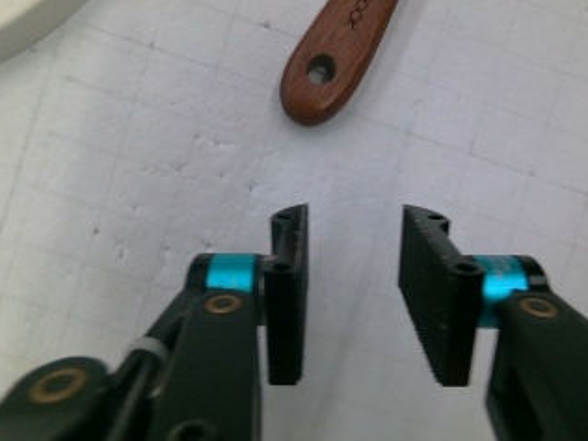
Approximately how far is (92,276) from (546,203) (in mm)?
165

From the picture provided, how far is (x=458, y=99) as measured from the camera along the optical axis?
142 mm

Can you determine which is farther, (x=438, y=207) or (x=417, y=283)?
(x=438, y=207)

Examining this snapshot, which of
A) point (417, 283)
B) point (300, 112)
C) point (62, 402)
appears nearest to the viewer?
point (62, 402)

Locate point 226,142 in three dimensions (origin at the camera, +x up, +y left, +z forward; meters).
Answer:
(0.027, 0.024, 0.143)

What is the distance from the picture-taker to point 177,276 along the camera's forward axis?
0.476 feet

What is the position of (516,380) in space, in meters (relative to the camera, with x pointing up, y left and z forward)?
(-0.026, -0.036, 0.063)

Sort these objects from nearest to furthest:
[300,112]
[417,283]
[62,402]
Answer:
[62,402]
[417,283]
[300,112]

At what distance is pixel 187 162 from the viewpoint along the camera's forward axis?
14.4cm

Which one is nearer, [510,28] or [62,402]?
[62,402]

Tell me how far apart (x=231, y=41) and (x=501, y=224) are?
0.383 feet

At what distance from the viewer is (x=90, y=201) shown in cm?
14.4

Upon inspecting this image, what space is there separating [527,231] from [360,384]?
0.273 feet

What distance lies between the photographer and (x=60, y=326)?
0.478ft

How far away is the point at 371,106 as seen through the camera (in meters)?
0.14

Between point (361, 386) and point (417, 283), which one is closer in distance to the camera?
point (417, 283)

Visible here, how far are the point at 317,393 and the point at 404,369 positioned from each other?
0.03 m

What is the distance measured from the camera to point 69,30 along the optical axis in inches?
5.62

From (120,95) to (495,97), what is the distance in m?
0.13

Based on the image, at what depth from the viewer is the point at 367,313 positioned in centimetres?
14.5

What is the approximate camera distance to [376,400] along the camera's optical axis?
146 mm

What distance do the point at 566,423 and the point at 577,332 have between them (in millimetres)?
20

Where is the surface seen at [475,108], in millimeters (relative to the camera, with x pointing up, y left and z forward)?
(40, -66, 142)
